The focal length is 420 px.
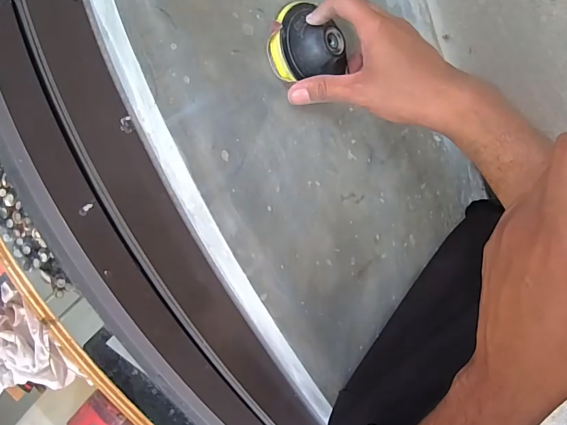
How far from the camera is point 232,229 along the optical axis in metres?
0.307

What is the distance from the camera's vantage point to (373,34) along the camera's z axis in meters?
0.291

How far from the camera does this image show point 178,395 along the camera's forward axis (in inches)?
12.87

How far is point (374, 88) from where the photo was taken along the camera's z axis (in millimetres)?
303

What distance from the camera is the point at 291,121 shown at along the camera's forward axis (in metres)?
0.353

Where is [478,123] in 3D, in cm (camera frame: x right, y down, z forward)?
(13.1, -6.3, 26.2)

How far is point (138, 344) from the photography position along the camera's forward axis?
300 millimetres

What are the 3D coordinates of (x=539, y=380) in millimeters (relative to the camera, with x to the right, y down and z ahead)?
(111, 76, 151)

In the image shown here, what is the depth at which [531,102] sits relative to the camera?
0.517 metres

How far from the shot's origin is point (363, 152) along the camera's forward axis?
429mm

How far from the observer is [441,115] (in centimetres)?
27.8
